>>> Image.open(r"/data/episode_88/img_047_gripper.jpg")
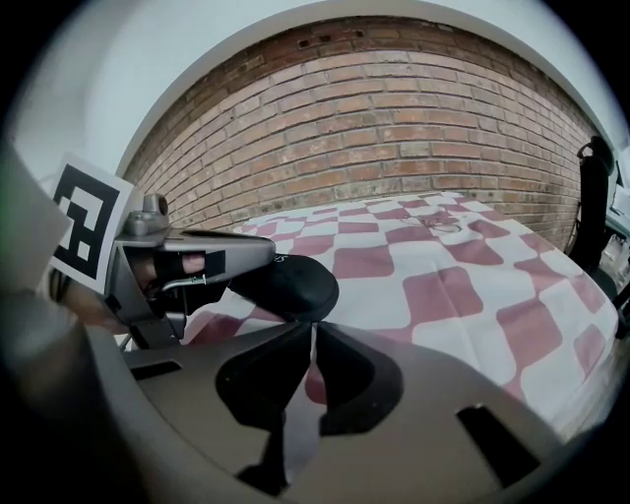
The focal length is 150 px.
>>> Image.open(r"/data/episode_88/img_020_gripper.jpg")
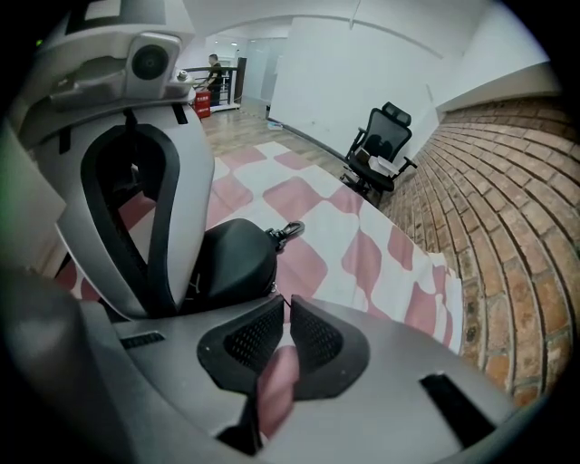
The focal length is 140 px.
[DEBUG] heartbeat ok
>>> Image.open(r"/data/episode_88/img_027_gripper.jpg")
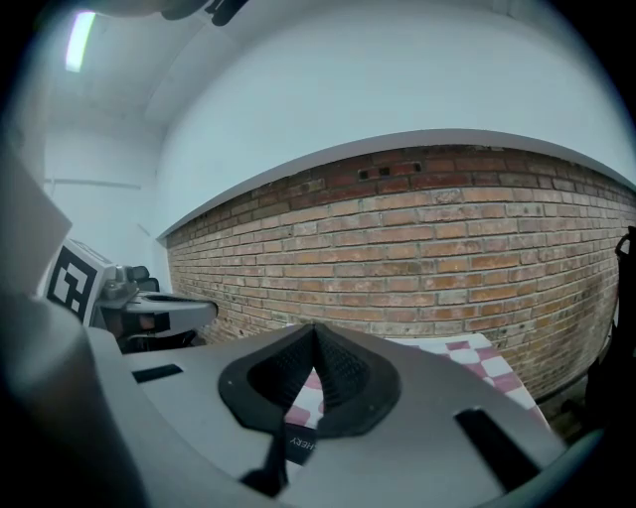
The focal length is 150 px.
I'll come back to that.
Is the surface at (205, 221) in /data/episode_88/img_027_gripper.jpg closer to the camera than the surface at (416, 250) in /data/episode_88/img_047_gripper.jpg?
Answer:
No
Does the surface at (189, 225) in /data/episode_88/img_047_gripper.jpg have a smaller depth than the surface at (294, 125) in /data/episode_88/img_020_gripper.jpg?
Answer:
Yes
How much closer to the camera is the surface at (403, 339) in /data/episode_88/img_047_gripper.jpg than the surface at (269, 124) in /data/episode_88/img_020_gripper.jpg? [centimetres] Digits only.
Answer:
197.3
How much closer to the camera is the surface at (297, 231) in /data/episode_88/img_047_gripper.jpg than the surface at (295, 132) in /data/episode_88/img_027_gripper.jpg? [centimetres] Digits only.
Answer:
8.7
